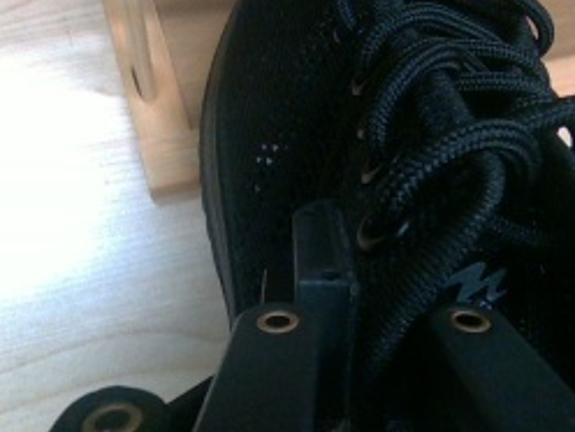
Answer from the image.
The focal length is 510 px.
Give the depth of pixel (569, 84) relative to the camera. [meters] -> 0.243
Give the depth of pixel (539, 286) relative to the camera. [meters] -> 0.095
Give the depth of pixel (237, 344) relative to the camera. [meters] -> 0.069
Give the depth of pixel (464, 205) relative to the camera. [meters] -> 0.085
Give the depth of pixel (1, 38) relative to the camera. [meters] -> 0.207
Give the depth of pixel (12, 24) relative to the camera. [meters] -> 0.210
